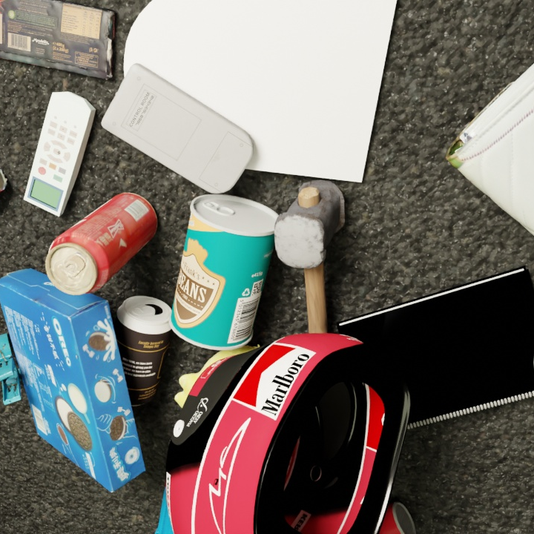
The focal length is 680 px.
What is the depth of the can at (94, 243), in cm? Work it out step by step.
Edge pixels: (55, 285), (145, 199)
Actual span ≈ 13.7 cm
Span in pixels = √((145 − 55)² + (285 − 199)²) = 124 px
Depth = focal length × actual span / span in pixels = 680 × 13.7 / 124 = 75.1 cm
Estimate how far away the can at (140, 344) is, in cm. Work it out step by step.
Edge pixels: (140, 295), (140, 405)
Actual span ≈ 13.7 cm
Span in pixels = 405 − 295 = 110 px
Depth = focal length × actual span / span in pixels = 680 × 13.7 / 110 = 84.7 cm
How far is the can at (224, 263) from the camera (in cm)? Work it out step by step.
Edge pixels: (237, 196), (210, 349)
Actual span ≈ 17.4 cm
Span in pixels = √((237 − 210)² + (349 − 196)²) = 155 px
Depth = focal length × actual span / span in pixels = 680 × 17.4 / 155 = 76.3 cm
